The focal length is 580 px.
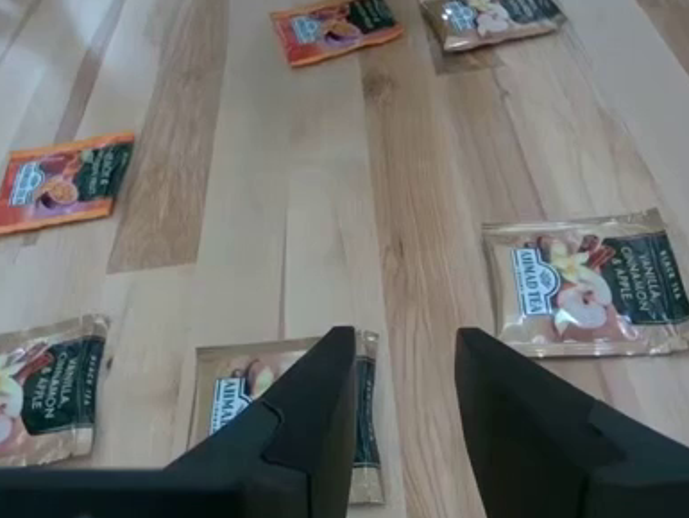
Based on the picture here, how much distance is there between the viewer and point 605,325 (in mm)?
224

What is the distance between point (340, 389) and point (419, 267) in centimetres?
18.1

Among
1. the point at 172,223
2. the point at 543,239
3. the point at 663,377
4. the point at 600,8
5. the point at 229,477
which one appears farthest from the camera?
the point at 600,8

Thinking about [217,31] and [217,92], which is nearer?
[217,92]

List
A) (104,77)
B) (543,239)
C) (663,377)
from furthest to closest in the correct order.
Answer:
(104,77), (543,239), (663,377)

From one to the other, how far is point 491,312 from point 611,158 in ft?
0.349

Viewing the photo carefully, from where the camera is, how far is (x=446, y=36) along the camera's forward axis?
351 mm

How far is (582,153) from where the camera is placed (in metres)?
0.284

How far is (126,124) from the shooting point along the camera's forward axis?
353mm

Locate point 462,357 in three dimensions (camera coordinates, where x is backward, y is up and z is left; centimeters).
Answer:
(-9.8, -1.7, -2.0)

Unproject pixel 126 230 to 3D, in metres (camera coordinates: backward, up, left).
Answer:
(-0.299, 0.015, 0.112)

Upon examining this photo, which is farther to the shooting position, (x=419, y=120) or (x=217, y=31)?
(x=217, y=31)

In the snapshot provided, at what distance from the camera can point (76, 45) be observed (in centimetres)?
41.9

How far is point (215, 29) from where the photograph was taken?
1.328 feet

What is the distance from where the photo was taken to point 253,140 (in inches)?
12.85

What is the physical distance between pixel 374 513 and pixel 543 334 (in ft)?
0.302

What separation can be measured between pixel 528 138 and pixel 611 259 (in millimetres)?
84

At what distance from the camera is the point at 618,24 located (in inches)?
13.45

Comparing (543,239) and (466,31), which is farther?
(466,31)

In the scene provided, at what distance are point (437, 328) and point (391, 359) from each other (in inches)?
0.91

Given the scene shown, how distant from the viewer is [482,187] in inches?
11.02

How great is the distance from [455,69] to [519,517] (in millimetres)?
302

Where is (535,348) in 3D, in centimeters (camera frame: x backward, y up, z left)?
(-22.4, -3.4, -7.4)
